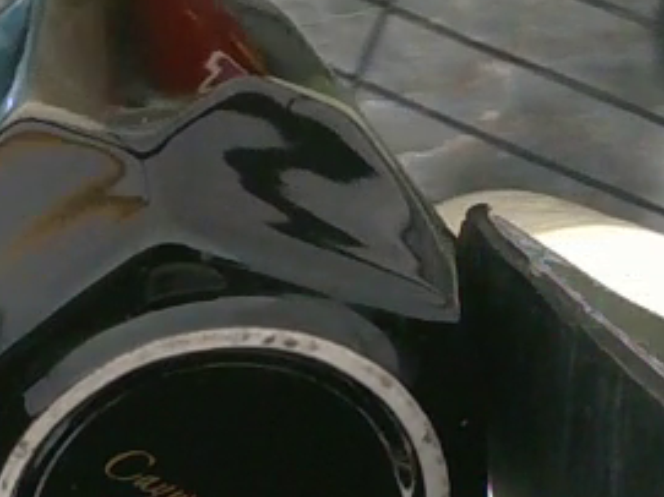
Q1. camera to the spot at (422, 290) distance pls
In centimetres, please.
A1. 11.7 centimetres

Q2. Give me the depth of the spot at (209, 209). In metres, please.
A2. 0.111 metres

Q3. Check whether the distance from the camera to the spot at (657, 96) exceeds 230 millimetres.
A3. Yep

